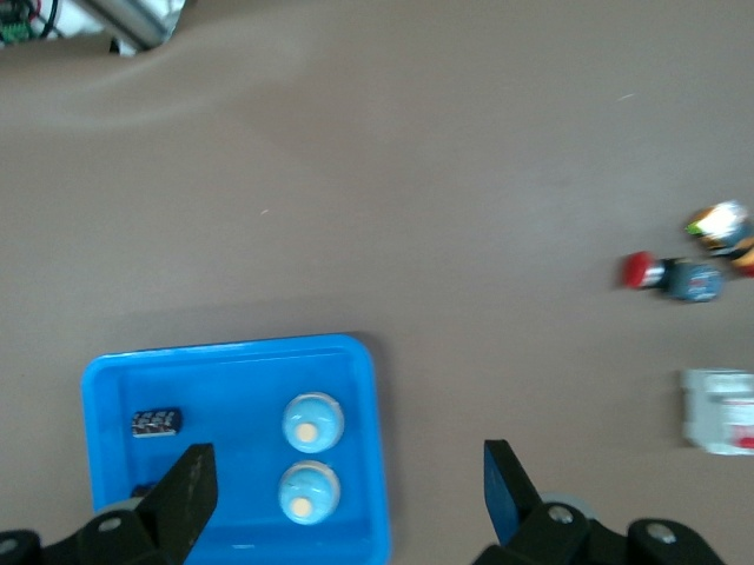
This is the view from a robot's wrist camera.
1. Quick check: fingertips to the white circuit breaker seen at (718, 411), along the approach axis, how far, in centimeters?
24.7 centimeters.
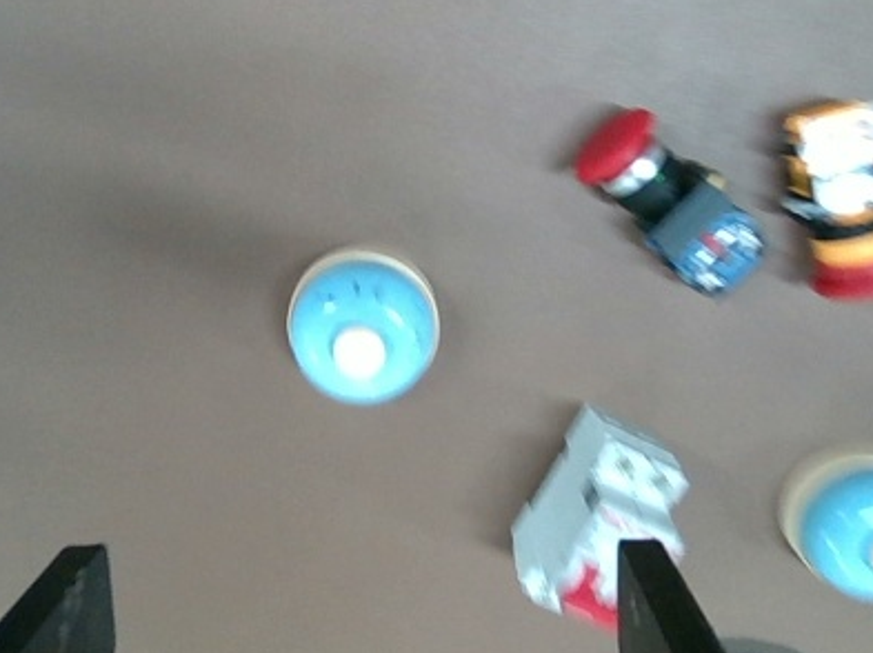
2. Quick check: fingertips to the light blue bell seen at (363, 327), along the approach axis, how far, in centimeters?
16.9 centimeters.
